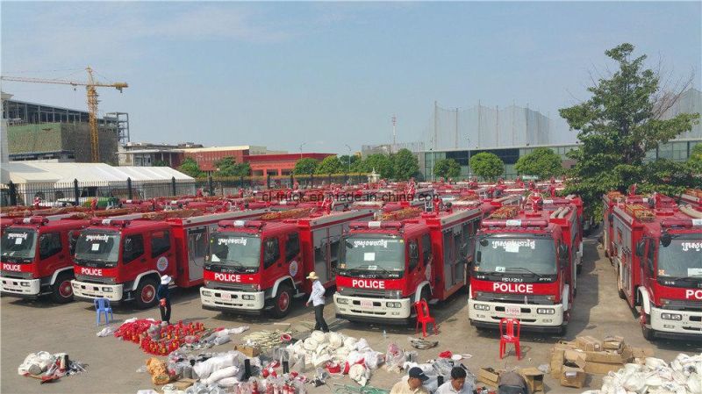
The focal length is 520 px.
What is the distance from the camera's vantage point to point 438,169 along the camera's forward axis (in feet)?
236

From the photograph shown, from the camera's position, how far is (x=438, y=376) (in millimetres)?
8461

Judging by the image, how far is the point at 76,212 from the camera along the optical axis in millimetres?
20156

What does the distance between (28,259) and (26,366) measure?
250 inches

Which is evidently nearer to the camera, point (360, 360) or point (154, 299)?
point (360, 360)

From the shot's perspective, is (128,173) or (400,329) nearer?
(400,329)

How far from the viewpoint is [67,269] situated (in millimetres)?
16250

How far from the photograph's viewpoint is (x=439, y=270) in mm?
13602

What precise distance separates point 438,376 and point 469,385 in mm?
1812

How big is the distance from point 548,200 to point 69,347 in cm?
1643

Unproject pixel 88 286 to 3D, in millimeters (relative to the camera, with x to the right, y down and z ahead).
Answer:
(-7333, 2497, 14602)

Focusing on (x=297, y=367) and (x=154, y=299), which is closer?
(x=297, y=367)

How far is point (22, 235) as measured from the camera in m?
15.8

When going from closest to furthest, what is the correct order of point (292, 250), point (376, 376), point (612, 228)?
point (376, 376), point (292, 250), point (612, 228)

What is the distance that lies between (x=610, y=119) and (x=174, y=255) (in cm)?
1864

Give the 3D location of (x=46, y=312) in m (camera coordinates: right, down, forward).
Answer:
(-8.87, 3.38, 15.27)

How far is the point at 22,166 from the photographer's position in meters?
48.2

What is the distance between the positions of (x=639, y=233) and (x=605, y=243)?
998 cm

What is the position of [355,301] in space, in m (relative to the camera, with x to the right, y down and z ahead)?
(0.11, 2.43, 12.19)

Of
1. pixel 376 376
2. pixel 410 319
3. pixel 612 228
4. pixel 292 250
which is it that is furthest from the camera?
pixel 612 228

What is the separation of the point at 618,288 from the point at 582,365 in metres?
7.40

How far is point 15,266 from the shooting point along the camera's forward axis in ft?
51.5

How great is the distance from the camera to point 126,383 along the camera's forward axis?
9.80 m
